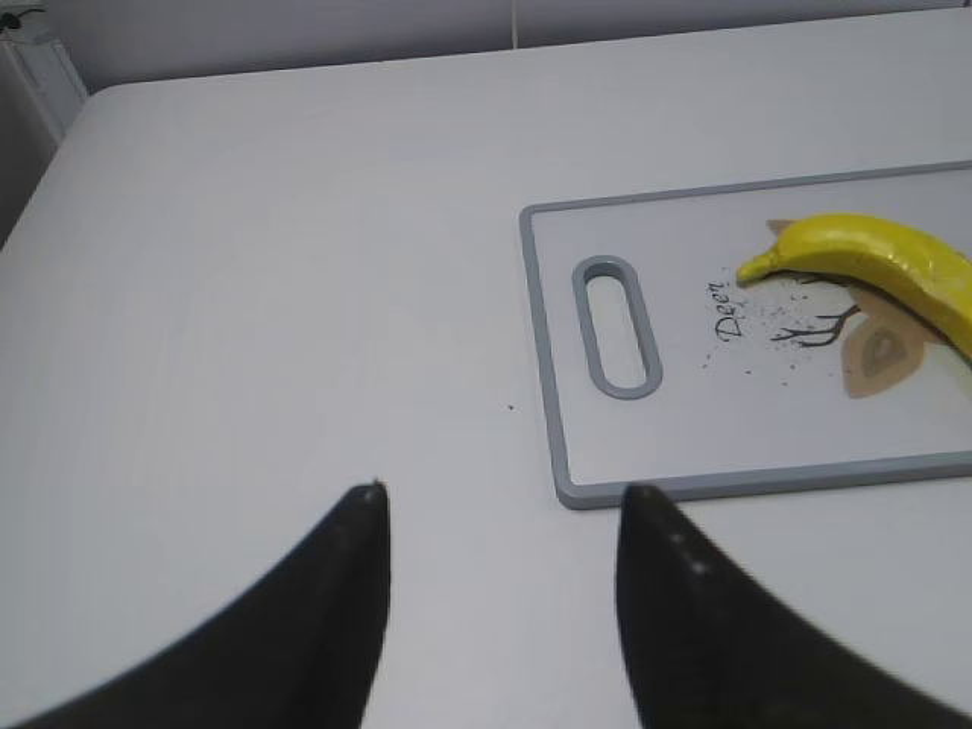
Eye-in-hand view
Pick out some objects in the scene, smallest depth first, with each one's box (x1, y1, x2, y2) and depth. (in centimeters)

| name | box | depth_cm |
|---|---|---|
| white cutting board | [521, 164, 972, 507] | 40.0 |
| yellow banana | [737, 214, 972, 357] | 40.5 |

